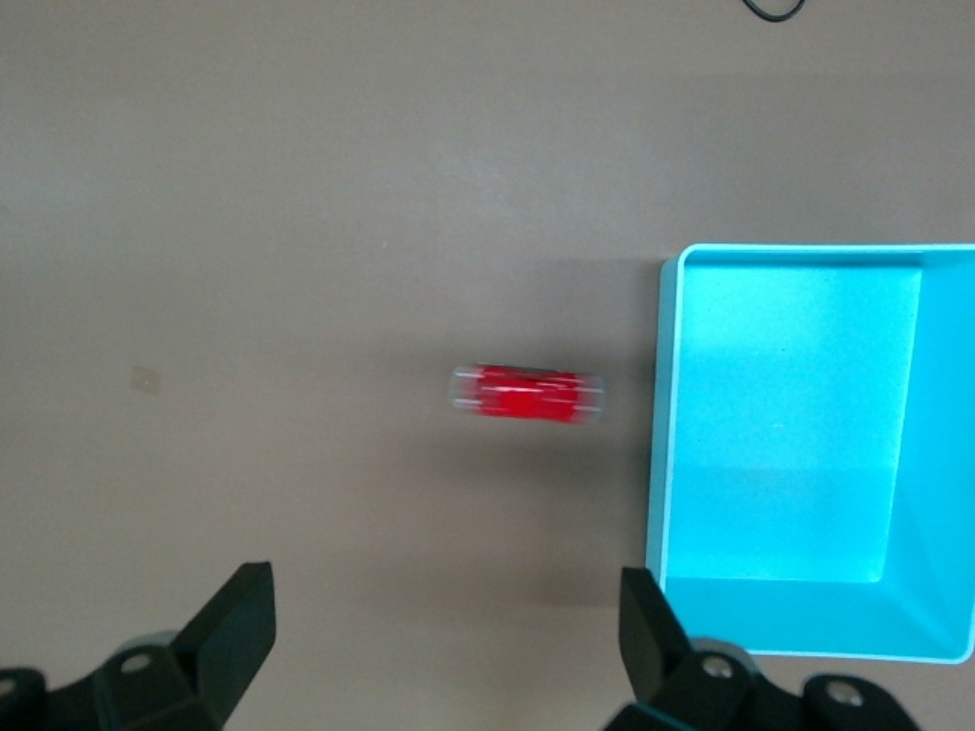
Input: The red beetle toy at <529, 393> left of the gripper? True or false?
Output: false
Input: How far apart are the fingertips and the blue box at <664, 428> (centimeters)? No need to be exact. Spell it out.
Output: thirty-four centimetres
